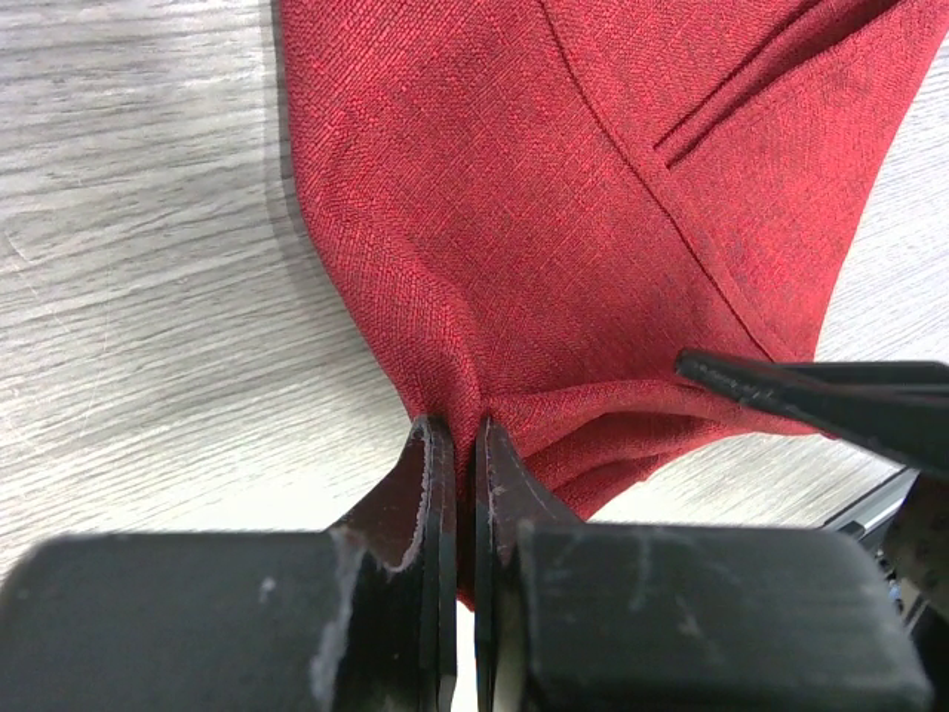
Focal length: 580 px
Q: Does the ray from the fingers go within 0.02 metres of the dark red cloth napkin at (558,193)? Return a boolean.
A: False
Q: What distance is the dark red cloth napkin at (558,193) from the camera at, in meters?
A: Approximately 0.17 metres
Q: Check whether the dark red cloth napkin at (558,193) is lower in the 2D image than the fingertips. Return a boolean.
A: False
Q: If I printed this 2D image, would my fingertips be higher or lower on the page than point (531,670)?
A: Higher
